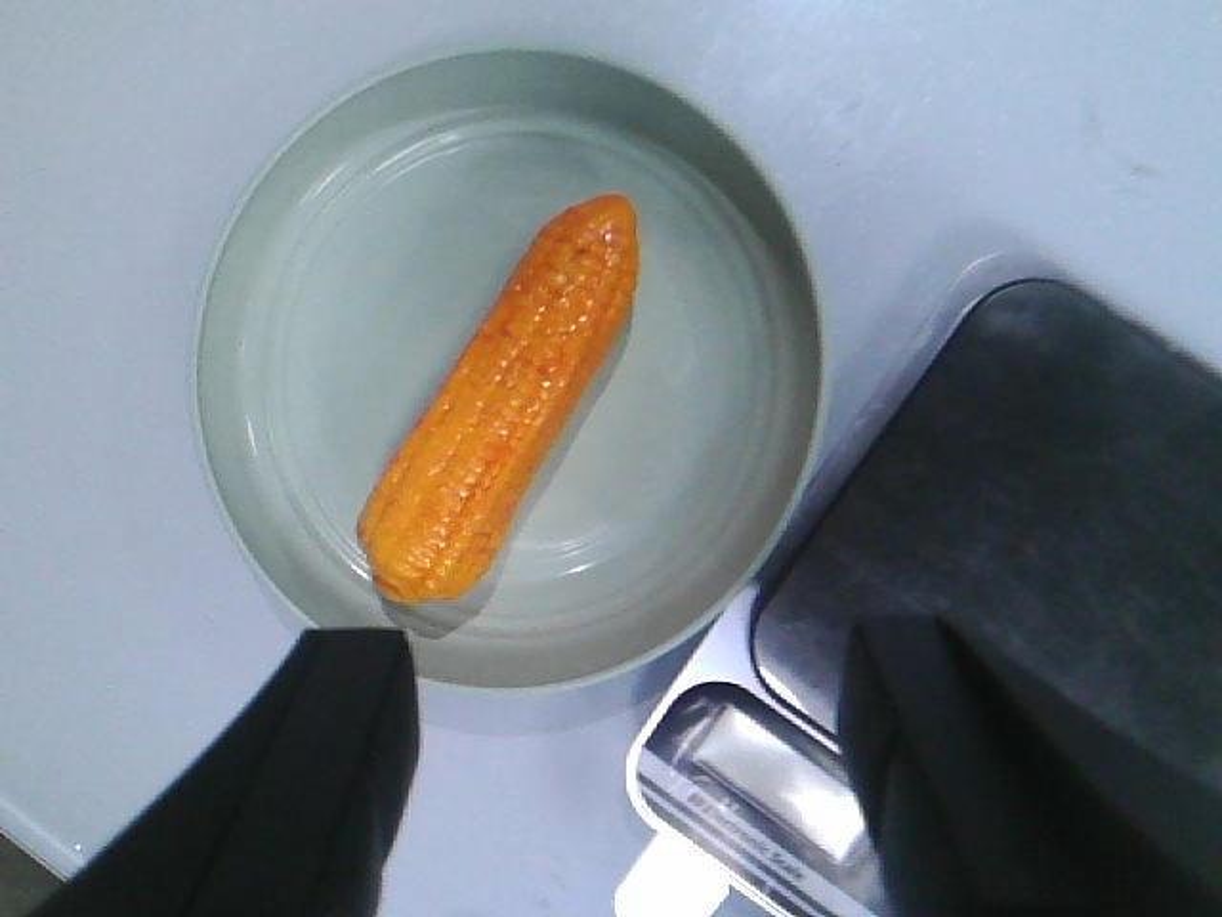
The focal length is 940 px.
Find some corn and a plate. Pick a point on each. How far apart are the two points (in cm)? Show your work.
Corn: pixel (434, 526), depth ≈ 27.0 cm
Plate: pixel (379, 234), depth ≈ 30.9 cm
Difference in the image plane ≈ 9.5 cm
Depth difference = 30.9 − 27.0 = 3.9 cm
Distance = √(difference in the image plane² + depth difference²) = √(9.5² + 3.9²) = 10.3 cm
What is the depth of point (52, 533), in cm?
33.1
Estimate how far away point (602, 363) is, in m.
0.30
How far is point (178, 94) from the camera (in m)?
0.33
